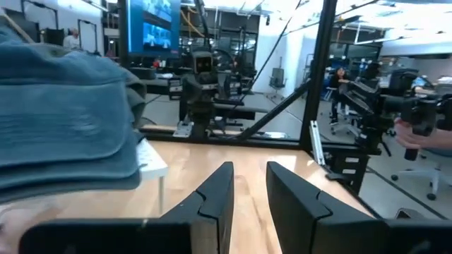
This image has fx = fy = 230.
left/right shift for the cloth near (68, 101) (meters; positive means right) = -0.141
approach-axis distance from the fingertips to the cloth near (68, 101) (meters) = 0.084
